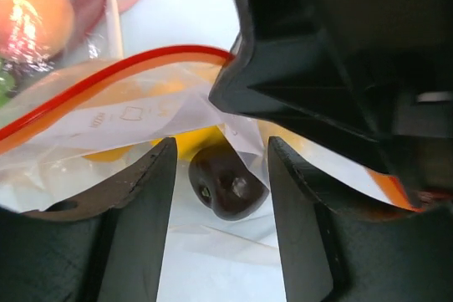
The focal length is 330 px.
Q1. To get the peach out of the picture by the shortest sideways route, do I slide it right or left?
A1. Left.

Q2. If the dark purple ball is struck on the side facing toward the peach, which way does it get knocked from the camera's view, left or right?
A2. Right.

